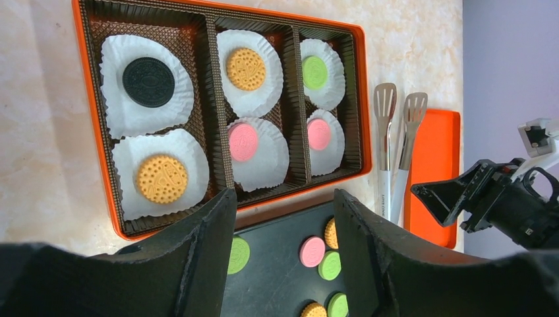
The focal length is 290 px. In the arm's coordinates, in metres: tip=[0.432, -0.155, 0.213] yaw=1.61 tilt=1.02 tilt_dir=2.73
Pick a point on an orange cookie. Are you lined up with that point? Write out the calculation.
Orange cookie: at (161, 178)
Spot straight below the gripper: (183, 177)
Offset right in the picture ≈ -0.022 m
Offset up in the picture ≈ 0.000 m
Picture right, in the arm's axes = (cos(yaw), sin(yaw)) = (cos(1.61), sin(1.61)) = (-0.039, 0.999)
Picture up, in the arm's axes = (-sin(yaw), cos(yaw)) = (-0.999, -0.039)
Move = offset right * picture right + offset up * picture up = -0.022 * (-0.039, 0.999) + 0.000 * (-0.999, -0.039) = (0.001, -0.022) m
Target = tip + move = (0.432, -0.155) + (0.001, -0.022) = (0.433, -0.177) m
Distance to move = sqrt(0.001^2 + (-0.022)^2) = 0.022 m
Lined up (within 0.02 m)? 0.022 >= 0.02, so no
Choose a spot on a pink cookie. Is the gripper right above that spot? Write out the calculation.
Pink cookie: at (311, 253)
Spot straight below the gripper: (183, 177)
Offset right in the picture ≈ 0.188 m
Offset up in the picture ≈ -0.116 m
Picture right, in the arm's axes = (cos(yaw), sin(yaw)) = (cos(1.61), sin(1.61)) = (-0.039, 0.999)
Picture up, in the arm's axes = (-sin(yaw), cos(yaw)) = (-0.999, -0.039)
Move = offset right * picture right + offset up * picture up = 0.188 * (-0.039, 0.999) + (-0.116) * (-0.999, -0.039) = (0.109, 0.192) m
Target = tip + move = (0.432, -0.155) + (0.109, 0.192) = (0.541, 0.037) m
Distance to move = sqrt(0.109^2 + 0.192^2) = 0.221 m
Lined up (within 0.02 m)? 0.221 >= 0.02, so no
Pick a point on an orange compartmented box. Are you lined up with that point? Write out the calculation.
Orange compartmented box: at (181, 23)
Spot straight below the gripper: (183, 177)
Offset right in the picture ≈ -0.008 m
Offset up in the picture ≈ 0.153 m
Picture right, in the arm's axes = (cos(yaw), sin(yaw)) = (cos(1.61), sin(1.61)) = (-0.039, 0.999)
Picture up, in the arm's axes = (-sin(yaw), cos(yaw)) = (-0.999, -0.039)
Move = offset right * picture right + offset up * picture up = -0.008 * (-0.039, 0.999) + 0.153 * (-0.999, -0.039) = (-0.153, -0.014) m
Target = tip + move = (0.432, -0.155) + (-0.153, -0.014) = (0.279, -0.169) m
Distance to move = sqrt((-0.153)^2 + (-0.014)^2) = 0.154 m
Lined up (within 0.02 m)? 0.154 >= 0.02, so no
